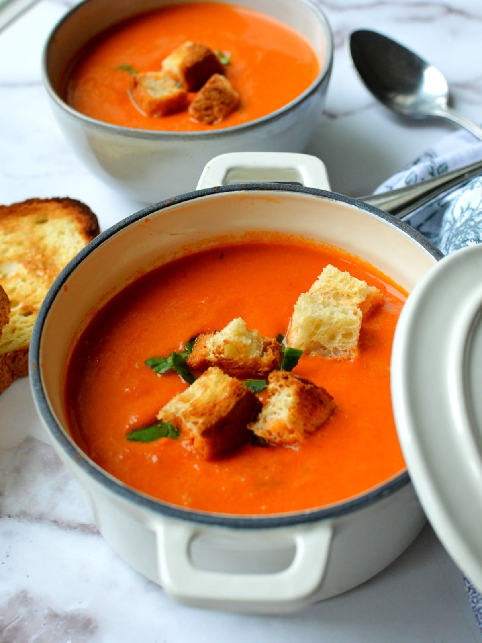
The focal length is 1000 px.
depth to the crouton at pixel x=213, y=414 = 36 cm
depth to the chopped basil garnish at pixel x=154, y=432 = 38 cm
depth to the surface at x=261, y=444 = 38 cm
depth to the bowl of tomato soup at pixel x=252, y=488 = 36 cm
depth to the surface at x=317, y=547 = 32 cm
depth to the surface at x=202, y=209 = 43 cm
